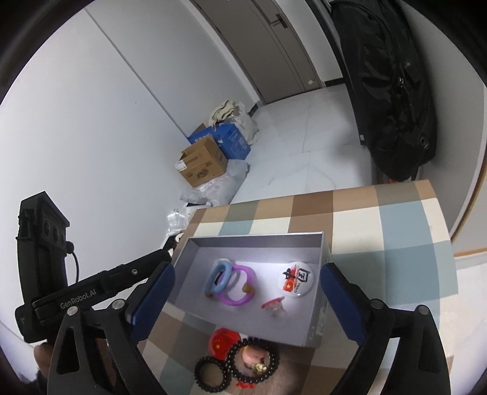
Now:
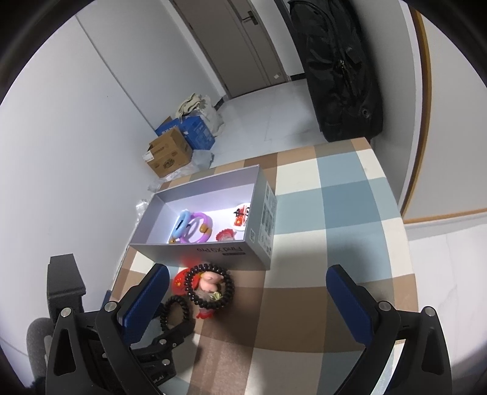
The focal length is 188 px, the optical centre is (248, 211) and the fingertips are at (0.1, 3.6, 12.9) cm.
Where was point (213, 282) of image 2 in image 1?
[258, 357]
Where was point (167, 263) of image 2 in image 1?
[203, 318]
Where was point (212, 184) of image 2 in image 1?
[261, 241]
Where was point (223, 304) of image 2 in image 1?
[266, 377]
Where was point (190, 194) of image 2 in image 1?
[232, 245]
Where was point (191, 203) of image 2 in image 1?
[232, 252]
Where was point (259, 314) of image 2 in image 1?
[302, 389]
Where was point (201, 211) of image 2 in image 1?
[244, 262]
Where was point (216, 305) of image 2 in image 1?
[258, 380]
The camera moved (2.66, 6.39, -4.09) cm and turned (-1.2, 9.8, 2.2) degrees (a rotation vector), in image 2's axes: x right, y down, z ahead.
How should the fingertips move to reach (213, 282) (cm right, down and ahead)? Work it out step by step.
Match in image 1: (258, 357)
Lens distortion: too large to triangulate
Depth ≈ 18.4 cm
Right of the camera ≈ -3.6 cm
Down from the camera ≈ 7.4 cm
Offset = (right, down, depth) - fingertips = (-3.6, 7.4, 18.4) - (0.1, 3.6, 12.9) = (-3.7, 3.8, 5.5) cm
Between the fingers? no
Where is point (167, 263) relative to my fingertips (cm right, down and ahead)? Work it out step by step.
Match in image 1: (203, 318)
Lens distortion: too large to triangulate
Depth ≈ 24.0 cm
Right of the camera ≈ -11.3 cm
Down from the camera ≈ 7.3 cm
Offset = (right, down, depth) - fingertips = (-11.3, 7.3, 24.0) - (0.1, 3.6, 12.9) = (-11.4, 3.7, 11.1) cm
Between the fingers? no
